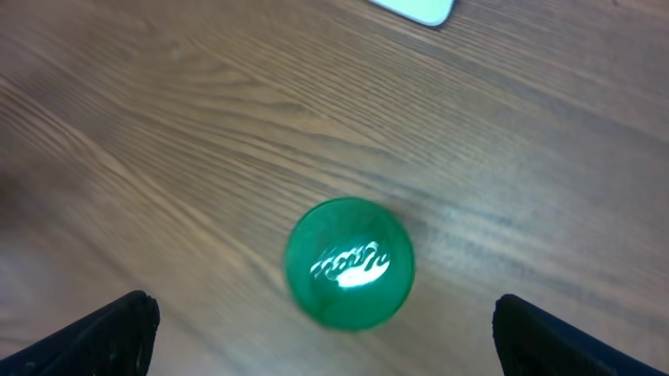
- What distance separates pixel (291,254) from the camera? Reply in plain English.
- Close to 174 millimeters.
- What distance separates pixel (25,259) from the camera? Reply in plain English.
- Close to 307 millimeters.
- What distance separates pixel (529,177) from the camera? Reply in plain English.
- Close to 236 millimeters.
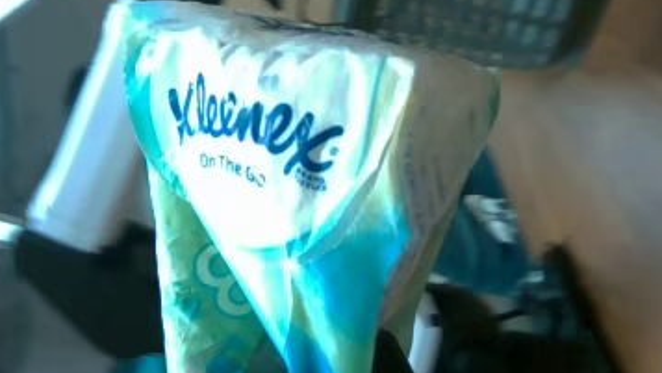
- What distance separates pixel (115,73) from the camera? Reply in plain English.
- Close to 396 millimeters.
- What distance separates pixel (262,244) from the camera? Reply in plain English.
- Close to 80 millimeters.
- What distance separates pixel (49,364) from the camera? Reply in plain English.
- Close to 4795 millimeters.
